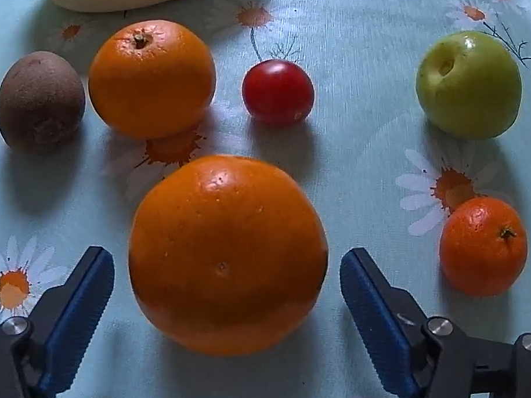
Input: In OpenGL-style texture coordinates with v = 0 at the bottom of the image, which has the greater v, the kiwi or the orange located at (228, 242)?
A) the orange B) the kiwi
Output: B) the kiwi
Input: Mirror this picture across its vertical midline: is the kiwi now left or right of centre?
A) left B) right
Output: B) right
Input: Does nudging the orange located at (228, 242) on its left side, as the camera sees it, move it farther or closer, relative to the kiwi?
A) closer B) farther
Output: B) farther
Input: If the orange located at (228, 242) is going to bump into the apple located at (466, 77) by moving sideways, it has to move which way in the picture, right or left?
A) left B) right
Output: B) right
Input: To push the apple off the nearer of the photo's left and right edges, which side of it do I poke, left or right?
A) right B) left
Output: B) left
Input: In a NumPy image array indexed as img[row, col] with row 0 at the top, is the row index of the orange located at (228, 242) larger than that of the kiwi?
A) no B) yes
Output: B) yes
